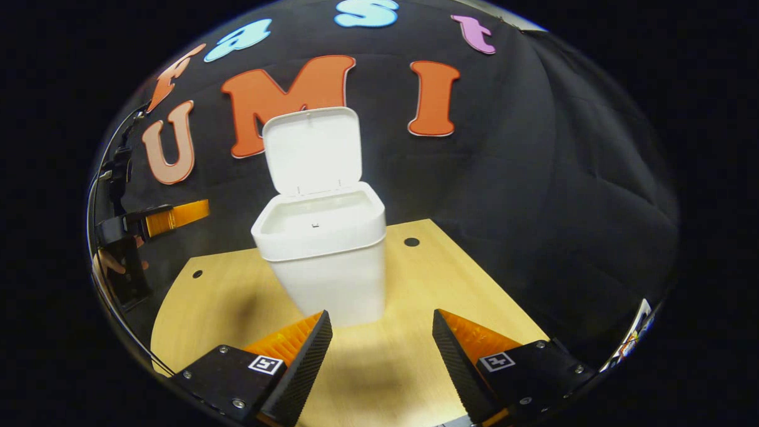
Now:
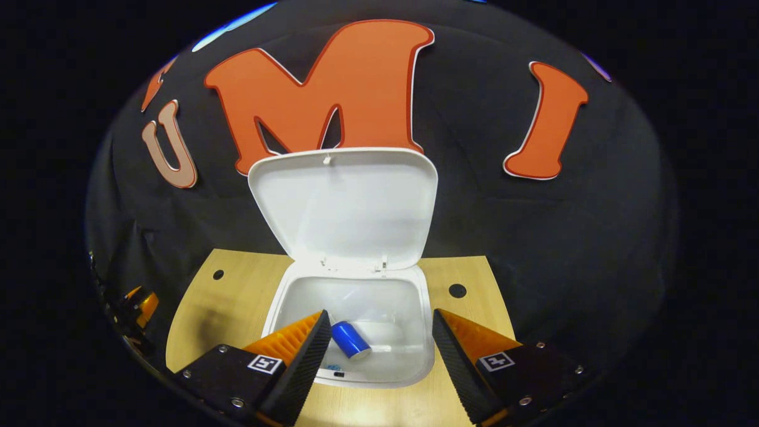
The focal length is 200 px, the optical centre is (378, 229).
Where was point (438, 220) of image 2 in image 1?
hidden
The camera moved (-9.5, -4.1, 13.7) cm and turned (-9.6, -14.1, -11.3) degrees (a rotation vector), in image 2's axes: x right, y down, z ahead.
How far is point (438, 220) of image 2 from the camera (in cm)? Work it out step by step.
In image 1: hidden, so can't triangulate
Depth ~ 43.8 cm
